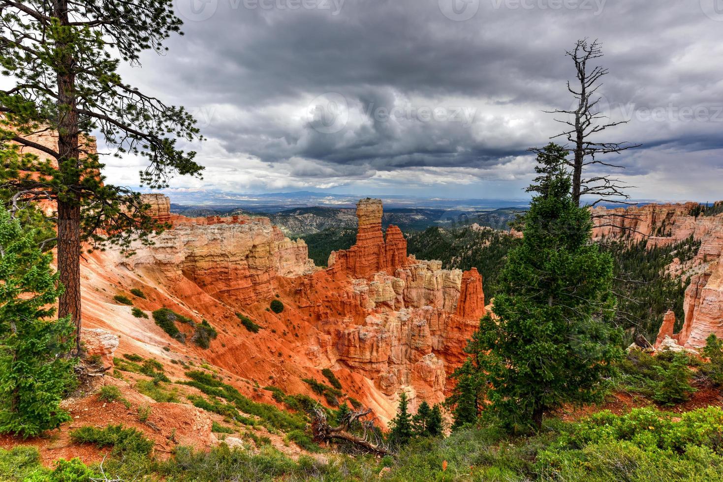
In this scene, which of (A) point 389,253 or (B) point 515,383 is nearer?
(B) point 515,383

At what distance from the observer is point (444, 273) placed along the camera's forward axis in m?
50.3

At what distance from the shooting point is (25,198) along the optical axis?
280 inches

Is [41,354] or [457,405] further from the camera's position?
[457,405]

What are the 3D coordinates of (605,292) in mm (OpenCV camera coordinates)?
(8016, 1689, 9297)

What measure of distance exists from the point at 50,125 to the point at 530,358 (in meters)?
15.0

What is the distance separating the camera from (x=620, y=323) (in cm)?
1057

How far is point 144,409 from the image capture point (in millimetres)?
8398

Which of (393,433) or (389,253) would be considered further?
(389,253)

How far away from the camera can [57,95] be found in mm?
7312

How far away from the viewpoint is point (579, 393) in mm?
8969

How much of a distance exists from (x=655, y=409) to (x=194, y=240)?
37.1 metres

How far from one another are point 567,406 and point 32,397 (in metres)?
17.5

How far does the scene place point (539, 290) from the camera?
9.70m

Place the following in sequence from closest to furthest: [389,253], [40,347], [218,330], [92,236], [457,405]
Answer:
1. [40,347]
2. [92,236]
3. [457,405]
4. [218,330]
5. [389,253]

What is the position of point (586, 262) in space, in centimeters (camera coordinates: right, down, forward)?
(685, 67, 862)

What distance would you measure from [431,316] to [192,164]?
136 feet

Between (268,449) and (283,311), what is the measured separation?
3002cm

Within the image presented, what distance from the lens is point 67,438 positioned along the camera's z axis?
6.44 meters

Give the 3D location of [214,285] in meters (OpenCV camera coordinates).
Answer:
(-17.66, 5.34, 33.97)

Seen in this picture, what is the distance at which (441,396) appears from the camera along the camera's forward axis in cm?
3916

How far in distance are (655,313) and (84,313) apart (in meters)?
78.5

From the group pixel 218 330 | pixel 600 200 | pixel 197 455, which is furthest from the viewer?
pixel 218 330
